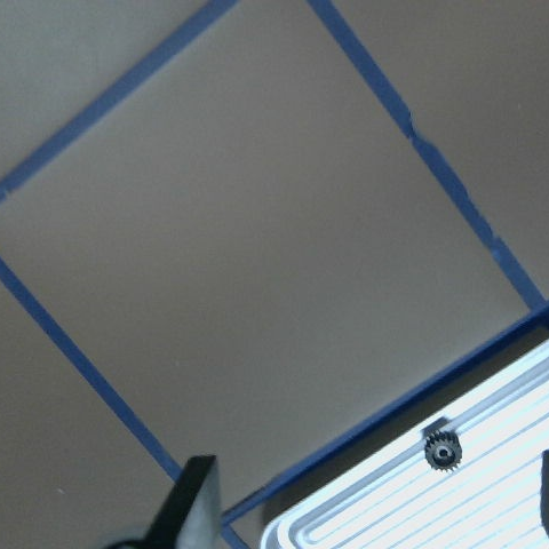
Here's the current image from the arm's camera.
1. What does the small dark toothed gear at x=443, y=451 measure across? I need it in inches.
Probably around 0.8 in.
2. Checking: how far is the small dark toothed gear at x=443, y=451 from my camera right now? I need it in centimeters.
I'd say 31.0 cm.
